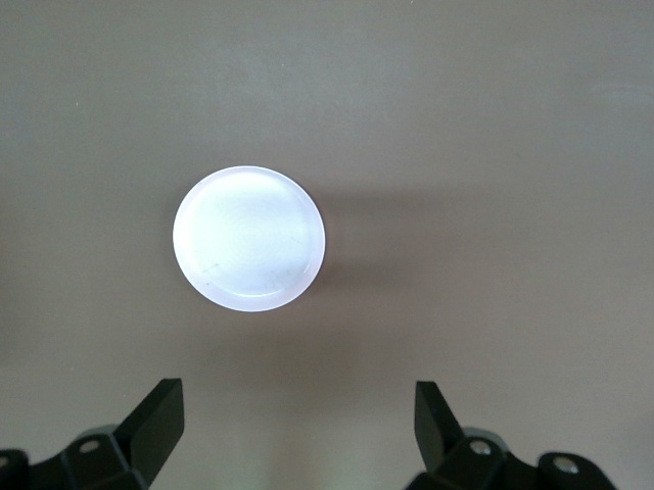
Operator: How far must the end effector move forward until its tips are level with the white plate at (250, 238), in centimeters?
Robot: 34.3
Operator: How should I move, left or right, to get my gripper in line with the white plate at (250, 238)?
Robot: left
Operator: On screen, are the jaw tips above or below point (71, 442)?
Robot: above
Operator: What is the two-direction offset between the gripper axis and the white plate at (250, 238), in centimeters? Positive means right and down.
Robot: (-8.5, -3.1)
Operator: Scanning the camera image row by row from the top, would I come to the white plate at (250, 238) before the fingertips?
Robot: yes
